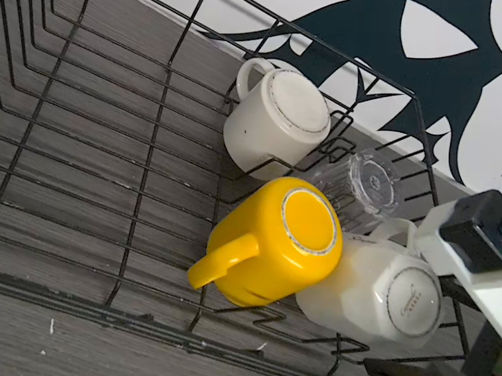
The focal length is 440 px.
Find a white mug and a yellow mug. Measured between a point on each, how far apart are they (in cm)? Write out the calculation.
White mug: at (278, 120), depth ≈ 41.4 cm
Yellow mug: at (273, 247), depth ≈ 31.8 cm
Offset across the image ≈ 9.2 cm
Depth offset = 41.4 − 31.8 = 9.6 cm
Straight-line distance = √(offset across the image² + depth offset²) = √(9.2² + 9.6²) = 13.3 cm
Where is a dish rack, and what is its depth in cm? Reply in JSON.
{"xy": [57, 178], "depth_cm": 39.1}
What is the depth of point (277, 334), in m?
0.419
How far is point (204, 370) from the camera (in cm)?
37.3
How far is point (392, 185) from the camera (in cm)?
42.4
